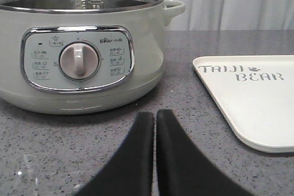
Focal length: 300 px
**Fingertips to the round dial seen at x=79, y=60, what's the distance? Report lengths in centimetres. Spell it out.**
twenty centimetres

